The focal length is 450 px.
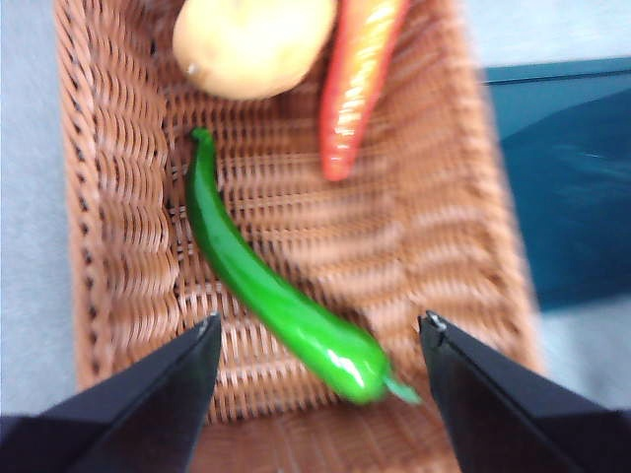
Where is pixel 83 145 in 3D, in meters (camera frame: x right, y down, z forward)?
(-0.101, -0.039, 0.189)

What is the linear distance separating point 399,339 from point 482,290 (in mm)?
57

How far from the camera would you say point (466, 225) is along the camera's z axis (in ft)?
0.768

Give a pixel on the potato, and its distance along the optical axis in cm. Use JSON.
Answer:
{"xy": [252, 45], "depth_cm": 22.6}

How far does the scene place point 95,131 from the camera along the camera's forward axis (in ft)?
0.644

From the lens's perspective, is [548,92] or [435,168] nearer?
[435,168]

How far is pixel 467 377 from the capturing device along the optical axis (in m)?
0.099

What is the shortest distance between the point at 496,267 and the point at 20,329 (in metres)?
0.247

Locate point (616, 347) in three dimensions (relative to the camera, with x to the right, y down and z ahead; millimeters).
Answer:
(191, 72, 292)

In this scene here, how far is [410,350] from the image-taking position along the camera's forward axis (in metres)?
0.254

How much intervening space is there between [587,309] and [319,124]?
8.25 inches

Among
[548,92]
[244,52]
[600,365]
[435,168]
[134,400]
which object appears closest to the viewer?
[134,400]

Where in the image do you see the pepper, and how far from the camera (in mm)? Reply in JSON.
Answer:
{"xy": [270, 291], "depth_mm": 221}

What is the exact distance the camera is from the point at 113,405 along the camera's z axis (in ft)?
0.266

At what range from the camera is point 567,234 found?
0.301 meters

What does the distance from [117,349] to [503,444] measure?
0.523 feet

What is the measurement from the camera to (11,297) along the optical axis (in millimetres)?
239

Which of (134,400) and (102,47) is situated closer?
(134,400)

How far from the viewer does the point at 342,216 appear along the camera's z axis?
0.891ft
